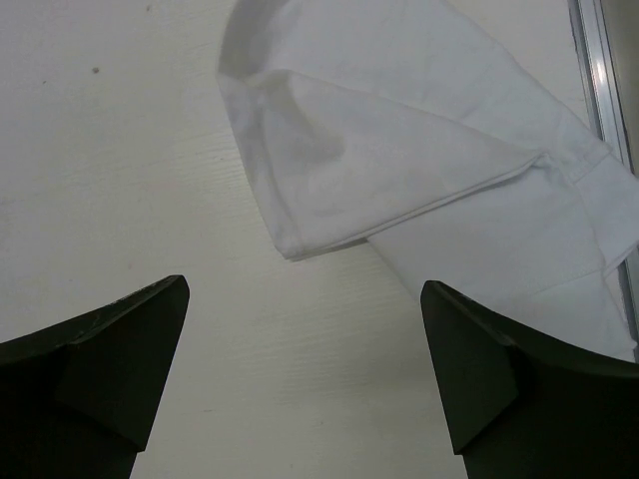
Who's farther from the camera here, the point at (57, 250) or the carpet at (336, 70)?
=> I can't see the carpet here.
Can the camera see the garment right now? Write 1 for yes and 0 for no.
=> 1
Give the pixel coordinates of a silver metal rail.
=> (599, 80)
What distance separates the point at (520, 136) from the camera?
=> 11.2 in
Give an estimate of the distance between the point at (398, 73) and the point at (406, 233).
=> 4.8 in
